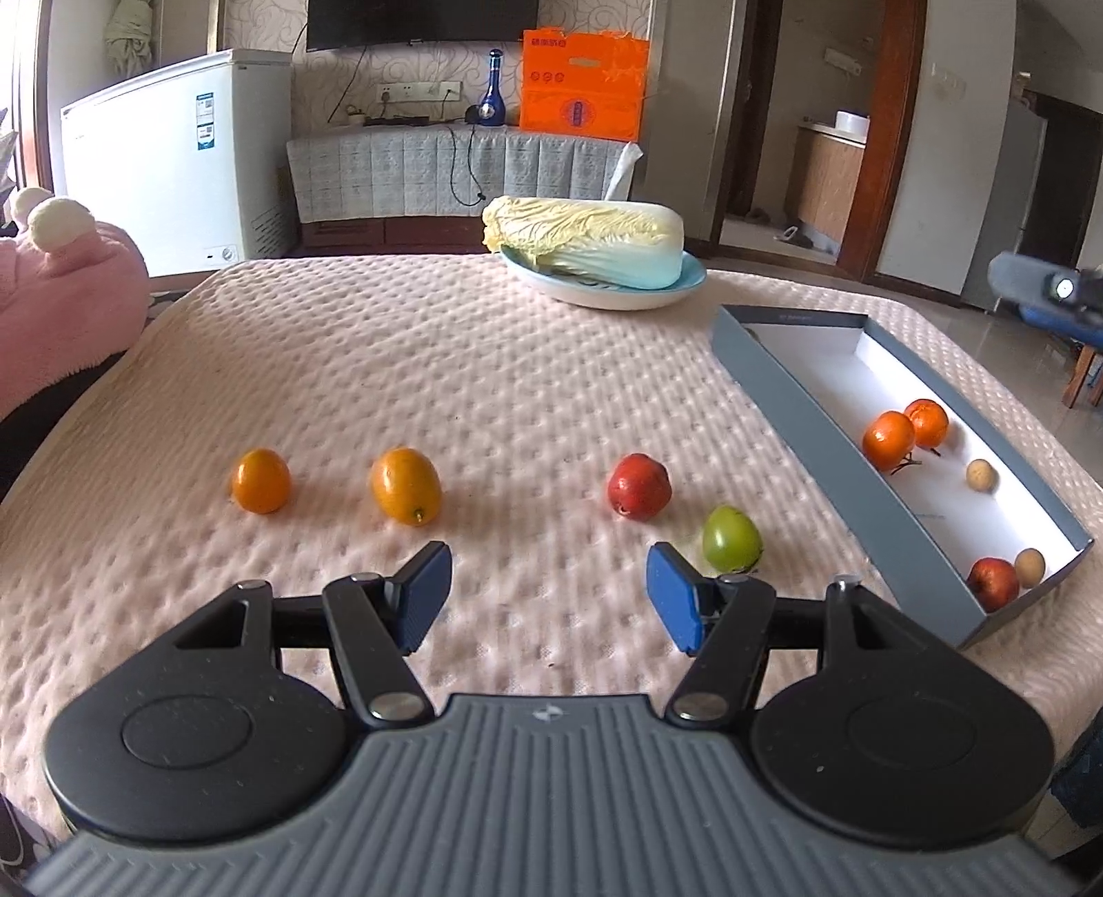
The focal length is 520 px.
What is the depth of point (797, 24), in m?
2.35
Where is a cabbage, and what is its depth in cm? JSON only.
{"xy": [629, 244], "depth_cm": 44.6}
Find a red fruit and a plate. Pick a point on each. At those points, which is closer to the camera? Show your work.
Red fruit: pixel (638, 490), depth ~ 24.0 cm
Plate: pixel (569, 288), depth ~ 42.1 cm
Comparison: 24.0 < 42.1
Closer: red fruit
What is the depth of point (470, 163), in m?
1.56
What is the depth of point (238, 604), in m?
0.08
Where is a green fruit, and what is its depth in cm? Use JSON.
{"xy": [729, 540], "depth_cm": 22.0}
